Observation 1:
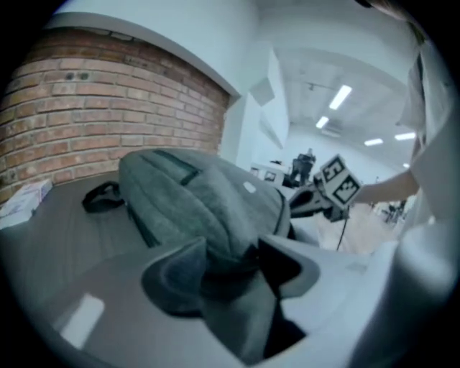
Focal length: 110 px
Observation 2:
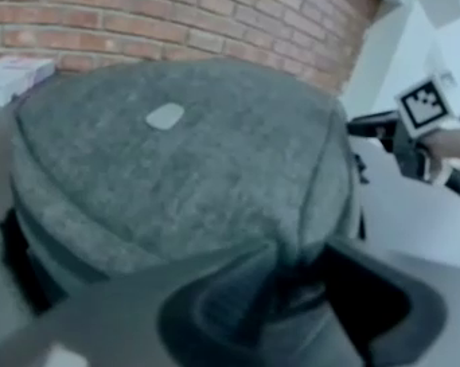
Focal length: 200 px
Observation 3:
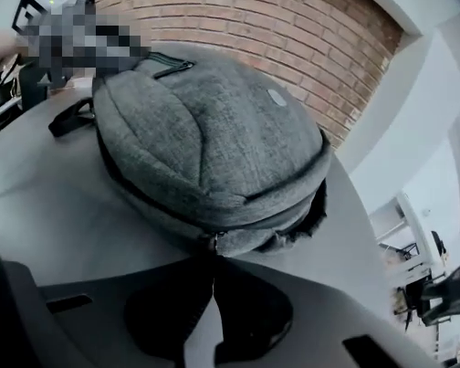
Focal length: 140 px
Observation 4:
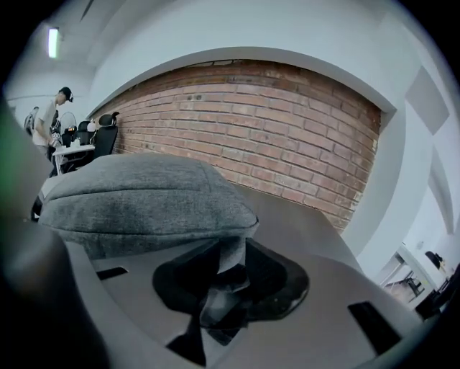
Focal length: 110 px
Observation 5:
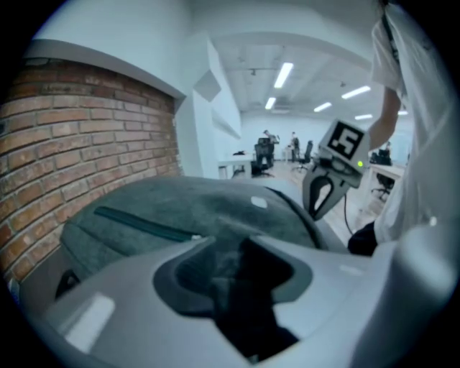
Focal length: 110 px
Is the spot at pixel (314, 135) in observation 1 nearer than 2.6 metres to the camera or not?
no
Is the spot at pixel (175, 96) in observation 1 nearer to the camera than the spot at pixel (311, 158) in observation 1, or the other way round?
Of the spot at pixel (311, 158) in observation 1 and the spot at pixel (175, 96) in observation 1, nearest the camera position is the spot at pixel (175, 96) in observation 1.
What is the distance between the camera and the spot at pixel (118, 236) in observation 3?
The distance between the lens and the spot at pixel (118, 236) in observation 3 is 0.11 metres.
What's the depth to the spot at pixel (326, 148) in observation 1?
Looking through the camera, the spot at pixel (326, 148) in observation 1 is about 3.67 metres away.
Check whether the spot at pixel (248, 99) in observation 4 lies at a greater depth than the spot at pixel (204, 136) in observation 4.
no
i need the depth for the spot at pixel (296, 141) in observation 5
The depth of the spot at pixel (296, 141) in observation 5 is 3.98 metres.
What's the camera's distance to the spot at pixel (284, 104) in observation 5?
The range from the camera to the spot at pixel (284, 104) in observation 5 is 4.06 metres.
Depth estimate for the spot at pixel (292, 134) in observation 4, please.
Along the camera's viewing axis, the spot at pixel (292, 134) in observation 4 is 0.44 metres out.
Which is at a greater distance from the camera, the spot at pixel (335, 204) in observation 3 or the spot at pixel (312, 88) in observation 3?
Of the spot at pixel (335, 204) in observation 3 and the spot at pixel (312, 88) in observation 3, the more remote from the camera is the spot at pixel (312, 88) in observation 3.
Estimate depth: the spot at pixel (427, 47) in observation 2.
The image puts the spot at pixel (427, 47) in observation 2 at a depth of 0.61 metres.
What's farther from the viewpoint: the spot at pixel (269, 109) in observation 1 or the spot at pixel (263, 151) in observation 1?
Given the spot at pixel (269, 109) in observation 1 and the spot at pixel (263, 151) in observation 1, the farther one from the lens is the spot at pixel (263, 151) in observation 1.
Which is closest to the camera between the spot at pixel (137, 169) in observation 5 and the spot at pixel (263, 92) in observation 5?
Measured from the camera, the closer of the spot at pixel (137, 169) in observation 5 and the spot at pixel (263, 92) in observation 5 is the spot at pixel (137, 169) in observation 5.
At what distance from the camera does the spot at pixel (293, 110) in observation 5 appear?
The camera's distance to the spot at pixel (293, 110) in observation 5 comes out to 4.06 metres.
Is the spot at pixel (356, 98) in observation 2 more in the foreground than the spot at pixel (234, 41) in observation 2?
no
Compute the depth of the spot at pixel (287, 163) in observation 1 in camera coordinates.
The spot at pixel (287, 163) in observation 1 appears at a camera distance of 4.61 metres.
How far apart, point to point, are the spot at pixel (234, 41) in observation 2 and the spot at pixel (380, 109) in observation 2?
Measured in 3D, the distance from the spot at pixel (234, 41) in observation 2 to the spot at pixel (380, 109) in observation 2 is 0.79 metres.
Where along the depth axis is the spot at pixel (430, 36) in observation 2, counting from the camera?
The spot at pixel (430, 36) in observation 2 appears at a camera distance of 0.57 metres.
